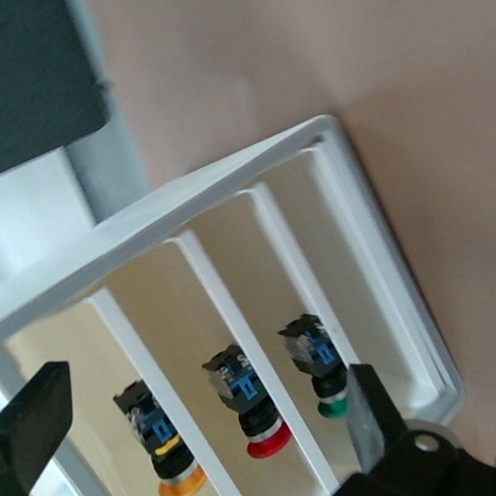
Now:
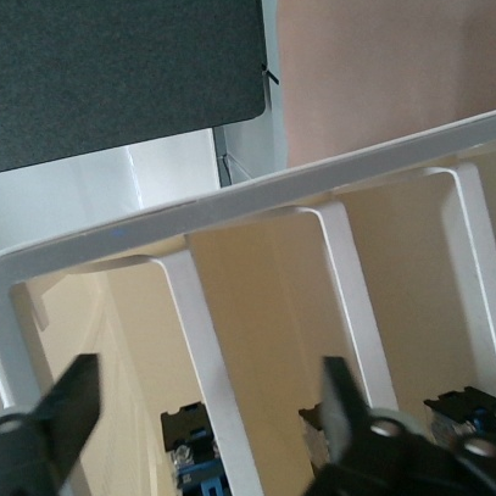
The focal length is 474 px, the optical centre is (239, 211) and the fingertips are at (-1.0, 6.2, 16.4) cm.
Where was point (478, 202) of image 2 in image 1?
[271, 204]
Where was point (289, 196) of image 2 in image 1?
[156, 237]
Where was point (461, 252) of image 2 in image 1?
[271, 236]
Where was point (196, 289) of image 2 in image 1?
[117, 309]
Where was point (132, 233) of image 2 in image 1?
[66, 289]
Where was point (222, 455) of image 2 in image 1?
[161, 403]
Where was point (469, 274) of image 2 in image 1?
[280, 248]
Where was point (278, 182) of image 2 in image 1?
[147, 231]
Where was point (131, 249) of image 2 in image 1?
[68, 298]
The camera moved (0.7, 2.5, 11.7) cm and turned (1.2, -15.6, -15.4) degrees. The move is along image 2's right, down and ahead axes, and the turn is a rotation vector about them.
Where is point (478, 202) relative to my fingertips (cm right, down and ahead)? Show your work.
Same point in image 1: (271, 204)
Lens distortion: small
Corrected for the turn = (271, 204) rotated by (-1.2, 15.6, 15.4) degrees = (404, 241)
Disparity in x = 404 - 478 = -74 px
Pixels from centre = 404 - 239 = 165 px
Depth = (focal length · move right - pixels from centre · move ahead) / disparity = (474 · 0.7 - 165 · 11.7) / (-74) = (331.8 - 1930.5) / (-74) = -1598.7 / (-74) = 21.6 cm
Right of the camera = (x - centre x) · depth / focal length = (478 - 239) · 21.6 / 474 = 10.9 cm
Down from the camera = (y - centre y) · depth / focal length = (202 - 211) · 21.6 / 474 = -0.4 cm
From the fingertips = (right, down, depth) - fingertips = (10.9, -0.4, 21.6) - (-1.0, 6.2, 16.4) = (11.9, -6.6, 5.2) cm
Between the fingers? no
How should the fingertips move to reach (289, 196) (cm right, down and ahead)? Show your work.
Same point in image 1: (156, 237)
Lens distortion: small
Corrected for the turn = (156, 237) rotated by (-1.2, 15.6, 15.4) degrees = (279, 241)
Disparity in y = 241 - 196 = 45 px
Pixels from centre = 241 - 211 = 30 px
Depth = (focal length · move down - pixels from centre · move ahead) / disparity = (474 · 2.5 - 30 · 11.7) / 45 = (1185 - 351) / 45 = 834 / 45 = 18.5 cm
Right of the camera = (x - centre x) · depth / focal length = (289 - 239) · 18.5 / 474 = 2.0 cm
Down from the camera = (y - centre y) · depth / focal length = (196 - 211) · 18.5 / 474 = -0.6 cm
From the fingertips = (right, down, depth) - fingertips = (2.0, -0.6, 18.5) - (-1.0, 6.2, 16.4) = (3.0, -6.8, 2.1) cm
Between the fingers? no
